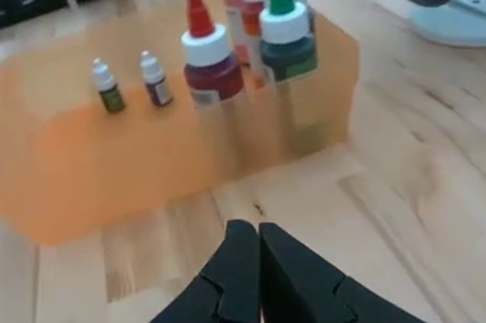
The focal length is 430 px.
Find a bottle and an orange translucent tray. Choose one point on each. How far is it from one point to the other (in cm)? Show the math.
Bottle: at (211, 66), depth ≈ 24.4 cm
Orange translucent tray: at (71, 166), depth ≈ 24.6 cm
Difference across the image ≈ 9.9 cm
Depth difference = 24.6 - 24.4 = 0.2 cm
Straight-line distance = √(difference across the image² + depth difference²) = √(9.9² + 0.2²) = 9.9 cm
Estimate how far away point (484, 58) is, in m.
0.33
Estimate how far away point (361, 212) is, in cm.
25.0
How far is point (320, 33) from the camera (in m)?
0.29
